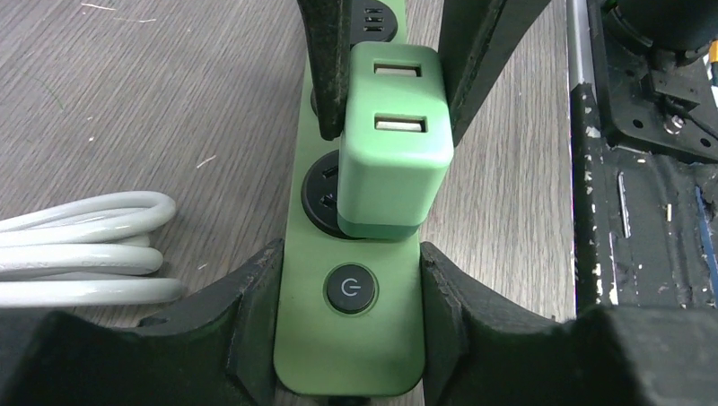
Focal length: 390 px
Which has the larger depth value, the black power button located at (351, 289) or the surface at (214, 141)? the surface at (214, 141)
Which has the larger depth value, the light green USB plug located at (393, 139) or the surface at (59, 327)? the light green USB plug located at (393, 139)
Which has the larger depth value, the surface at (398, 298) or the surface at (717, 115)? the surface at (717, 115)
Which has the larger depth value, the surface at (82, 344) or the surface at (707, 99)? the surface at (707, 99)
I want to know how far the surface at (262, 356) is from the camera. 11.1 centimeters
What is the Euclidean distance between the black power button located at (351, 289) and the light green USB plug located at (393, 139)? 5.2 centimeters
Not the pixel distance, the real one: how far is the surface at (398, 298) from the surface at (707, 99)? 24.5 centimeters
